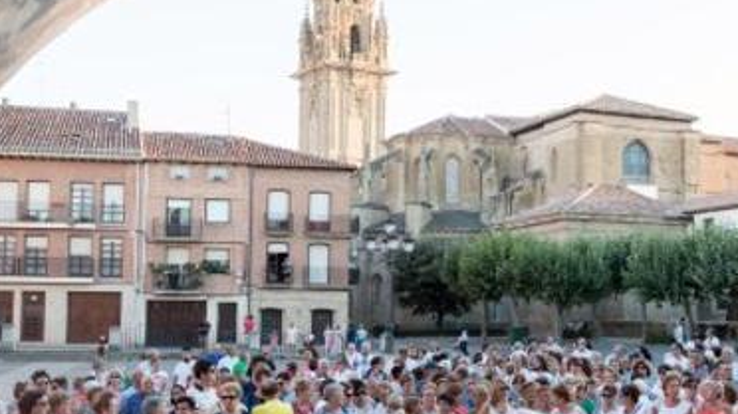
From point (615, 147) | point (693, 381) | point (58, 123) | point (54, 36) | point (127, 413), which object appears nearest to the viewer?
point (54, 36)

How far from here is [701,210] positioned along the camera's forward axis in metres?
60.4

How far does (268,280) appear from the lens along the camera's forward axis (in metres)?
58.1

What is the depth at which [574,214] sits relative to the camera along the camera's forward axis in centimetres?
6099

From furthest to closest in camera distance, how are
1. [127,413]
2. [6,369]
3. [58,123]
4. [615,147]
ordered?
[615,147], [58,123], [6,369], [127,413]

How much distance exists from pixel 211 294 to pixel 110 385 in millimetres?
43057

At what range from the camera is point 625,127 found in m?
68.7

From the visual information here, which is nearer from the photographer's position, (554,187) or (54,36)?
(54,36)

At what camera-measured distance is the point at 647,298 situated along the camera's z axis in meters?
53.2

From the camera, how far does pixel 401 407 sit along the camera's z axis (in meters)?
13.0

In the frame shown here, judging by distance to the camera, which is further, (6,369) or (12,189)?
(12,189)

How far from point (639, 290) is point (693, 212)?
31.1ft

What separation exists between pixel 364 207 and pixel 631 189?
750 inches

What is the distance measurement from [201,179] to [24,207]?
7.95m

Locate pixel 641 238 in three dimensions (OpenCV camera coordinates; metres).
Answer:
(12.44, 1.45, 53.97)

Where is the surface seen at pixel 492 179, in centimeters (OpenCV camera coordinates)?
(788, -176, 7574)

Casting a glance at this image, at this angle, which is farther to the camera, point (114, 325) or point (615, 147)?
point (615, 147)

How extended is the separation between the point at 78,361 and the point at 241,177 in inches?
617

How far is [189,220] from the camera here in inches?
2247

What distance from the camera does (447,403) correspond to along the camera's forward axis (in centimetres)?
1255

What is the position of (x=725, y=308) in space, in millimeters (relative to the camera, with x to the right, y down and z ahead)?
(15788, 4498, 52245)

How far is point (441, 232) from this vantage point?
71826 millimetres

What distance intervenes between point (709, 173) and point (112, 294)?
38.8 meters
